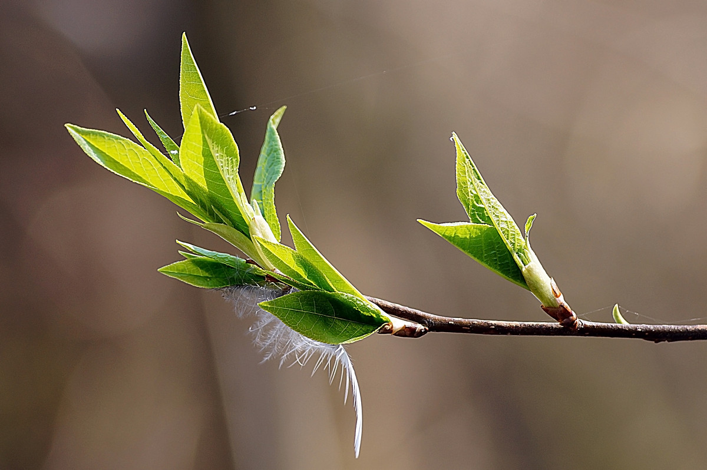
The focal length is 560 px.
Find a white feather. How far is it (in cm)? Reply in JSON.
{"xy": [293, 343], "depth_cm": 11.0}
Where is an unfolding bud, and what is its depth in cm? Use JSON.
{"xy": [548, 293], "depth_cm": 9.0}
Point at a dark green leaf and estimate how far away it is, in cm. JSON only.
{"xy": [485, 204], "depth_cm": 8.7}
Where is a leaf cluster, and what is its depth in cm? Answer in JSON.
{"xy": [236, 213], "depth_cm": 8.7}
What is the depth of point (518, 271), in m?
0.09
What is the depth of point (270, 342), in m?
0.11
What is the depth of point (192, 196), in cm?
8.6
